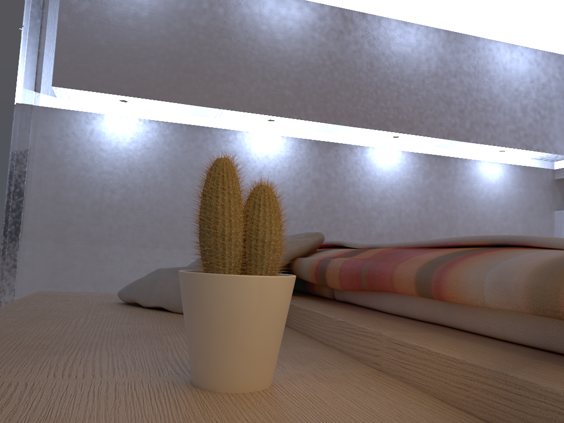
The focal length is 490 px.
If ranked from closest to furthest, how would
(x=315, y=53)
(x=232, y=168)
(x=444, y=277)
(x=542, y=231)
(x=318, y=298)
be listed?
(x=232, y=168) < (x=444, y=277) < (x=318, y=298) < (x=315, y=53) < (x=542, y=231)

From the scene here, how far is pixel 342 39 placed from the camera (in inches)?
133

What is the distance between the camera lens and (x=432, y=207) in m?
3.75

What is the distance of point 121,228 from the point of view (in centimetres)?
306

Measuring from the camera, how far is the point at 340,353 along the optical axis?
81 centimetres

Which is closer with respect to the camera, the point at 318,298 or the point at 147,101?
the point at 318,298

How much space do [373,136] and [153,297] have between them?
2610 mm

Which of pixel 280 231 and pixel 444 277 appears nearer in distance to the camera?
pixel 280 231

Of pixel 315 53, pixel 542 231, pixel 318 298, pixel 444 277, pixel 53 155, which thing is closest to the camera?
pixel 444 277

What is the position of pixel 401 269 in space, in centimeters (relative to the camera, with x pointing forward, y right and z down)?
(82, 20, 10)

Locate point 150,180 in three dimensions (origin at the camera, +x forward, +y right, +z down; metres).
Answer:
(3.14, -0.85, -0.20)

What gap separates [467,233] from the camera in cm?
383

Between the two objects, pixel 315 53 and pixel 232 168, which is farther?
pixel 315 53

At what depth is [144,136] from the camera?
3149 mm

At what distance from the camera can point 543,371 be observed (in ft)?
1.57

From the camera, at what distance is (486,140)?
367 centimetres

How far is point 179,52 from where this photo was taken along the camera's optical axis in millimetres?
3032

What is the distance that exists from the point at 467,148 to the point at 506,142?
11.3 inches

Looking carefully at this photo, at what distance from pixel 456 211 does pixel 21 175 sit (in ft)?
10.0

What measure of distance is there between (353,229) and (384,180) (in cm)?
45

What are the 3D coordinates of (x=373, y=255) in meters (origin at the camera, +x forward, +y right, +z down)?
(1.05, 0.20, 0.10)

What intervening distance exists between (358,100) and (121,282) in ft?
6.50

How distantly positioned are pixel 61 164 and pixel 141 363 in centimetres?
264
